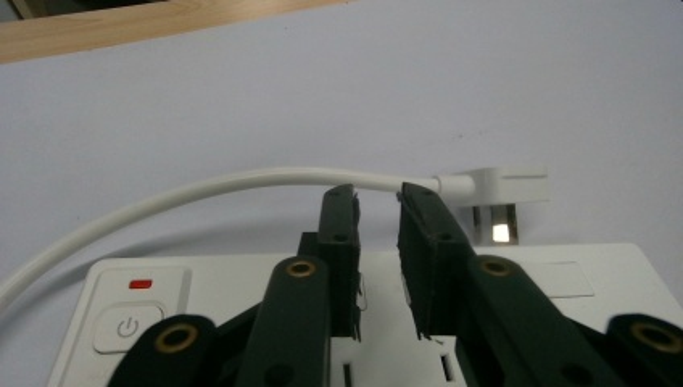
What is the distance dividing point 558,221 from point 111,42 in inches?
13.07

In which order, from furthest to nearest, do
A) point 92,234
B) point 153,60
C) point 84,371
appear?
point 153,60 > point 92,234 > point 84,371

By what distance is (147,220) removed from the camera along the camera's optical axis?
0.157 m

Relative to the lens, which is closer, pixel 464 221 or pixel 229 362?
pixel 229 362

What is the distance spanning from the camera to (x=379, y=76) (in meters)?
0.246

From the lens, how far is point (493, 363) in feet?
0.214

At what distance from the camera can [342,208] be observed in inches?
3.43

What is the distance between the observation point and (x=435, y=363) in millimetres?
109

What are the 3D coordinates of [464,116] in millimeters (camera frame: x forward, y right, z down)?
(229, 81, -50)

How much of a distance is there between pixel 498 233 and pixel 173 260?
5.42 inches

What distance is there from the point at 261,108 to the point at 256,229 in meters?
0.085

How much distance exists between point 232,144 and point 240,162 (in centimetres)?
1.4

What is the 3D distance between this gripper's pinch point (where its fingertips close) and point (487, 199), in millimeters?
63

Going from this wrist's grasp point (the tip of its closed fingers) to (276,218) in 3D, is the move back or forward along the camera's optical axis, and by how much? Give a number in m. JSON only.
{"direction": "forward", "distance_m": 0.052}

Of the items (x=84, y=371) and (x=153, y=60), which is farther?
(x=153, y=60)

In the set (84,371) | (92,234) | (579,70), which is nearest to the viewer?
(84,371)

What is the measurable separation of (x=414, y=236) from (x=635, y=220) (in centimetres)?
17.7

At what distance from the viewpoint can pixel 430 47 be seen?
0.280 m

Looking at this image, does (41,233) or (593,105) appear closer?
(41,233)

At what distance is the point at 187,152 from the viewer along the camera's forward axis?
18.4cm

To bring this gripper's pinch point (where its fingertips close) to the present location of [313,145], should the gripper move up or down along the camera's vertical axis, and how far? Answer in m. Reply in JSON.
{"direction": "up", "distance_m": 0.034}

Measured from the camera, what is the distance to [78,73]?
0.695 ft

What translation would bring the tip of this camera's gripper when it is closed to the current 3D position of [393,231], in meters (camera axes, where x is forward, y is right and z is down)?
(0.056, 0.016, 0.011)

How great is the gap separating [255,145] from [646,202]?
0.741 feet

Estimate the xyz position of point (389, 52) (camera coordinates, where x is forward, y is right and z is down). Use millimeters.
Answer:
(268, 36, -109)

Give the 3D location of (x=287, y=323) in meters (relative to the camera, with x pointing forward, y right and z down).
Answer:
(0.057, -0.009, 0.021)

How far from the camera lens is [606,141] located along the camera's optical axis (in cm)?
23.1
